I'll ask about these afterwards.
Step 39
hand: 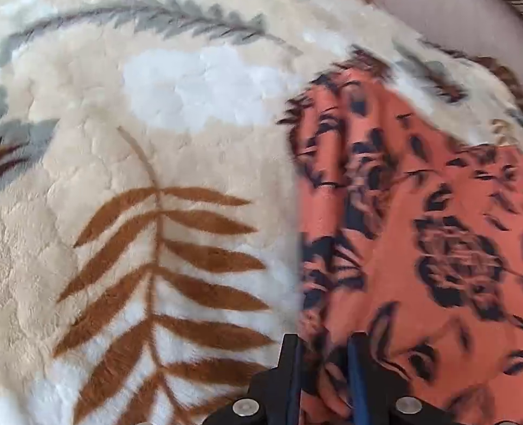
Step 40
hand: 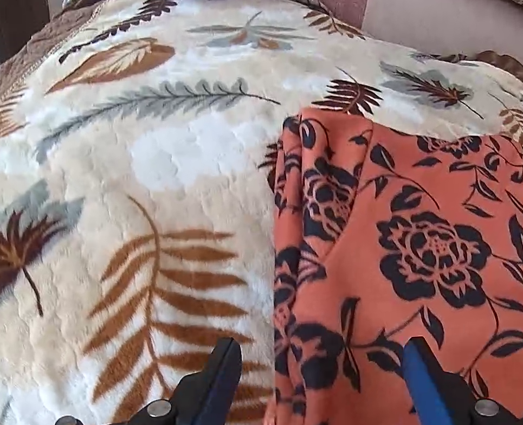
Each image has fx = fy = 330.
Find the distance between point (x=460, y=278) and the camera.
0.168 m.

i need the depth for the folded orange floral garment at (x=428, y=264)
0.175 m.

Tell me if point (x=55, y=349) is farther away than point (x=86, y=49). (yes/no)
No.

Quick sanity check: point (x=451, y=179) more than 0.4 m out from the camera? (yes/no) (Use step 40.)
No.

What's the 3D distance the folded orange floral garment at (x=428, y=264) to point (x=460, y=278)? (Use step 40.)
0.022 m.

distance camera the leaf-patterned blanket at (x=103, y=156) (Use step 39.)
0.152 m.

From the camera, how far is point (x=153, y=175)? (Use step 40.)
0.246 m.

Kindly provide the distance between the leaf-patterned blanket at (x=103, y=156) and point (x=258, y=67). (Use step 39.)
0.136 m.

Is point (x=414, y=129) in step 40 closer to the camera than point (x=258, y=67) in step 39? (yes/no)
No.

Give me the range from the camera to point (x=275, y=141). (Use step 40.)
0.281 m.

